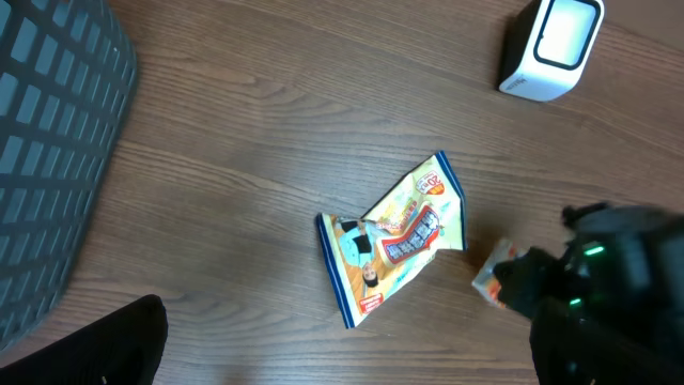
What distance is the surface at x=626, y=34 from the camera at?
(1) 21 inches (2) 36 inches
(1) 21 inches
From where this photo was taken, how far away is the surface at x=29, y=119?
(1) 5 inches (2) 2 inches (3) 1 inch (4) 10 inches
(4) 10 inches
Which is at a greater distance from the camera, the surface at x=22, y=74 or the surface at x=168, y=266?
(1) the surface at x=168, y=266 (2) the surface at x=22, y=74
(1) the surface at x=168, y=266
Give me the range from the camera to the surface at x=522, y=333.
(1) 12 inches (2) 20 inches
(2) 20 inches
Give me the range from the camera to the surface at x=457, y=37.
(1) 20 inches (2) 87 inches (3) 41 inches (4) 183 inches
(1) 20 inches
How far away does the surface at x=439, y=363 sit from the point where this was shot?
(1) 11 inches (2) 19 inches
(2) 19 inches
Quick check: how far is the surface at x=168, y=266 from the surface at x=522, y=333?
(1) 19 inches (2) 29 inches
(1) 19 inches
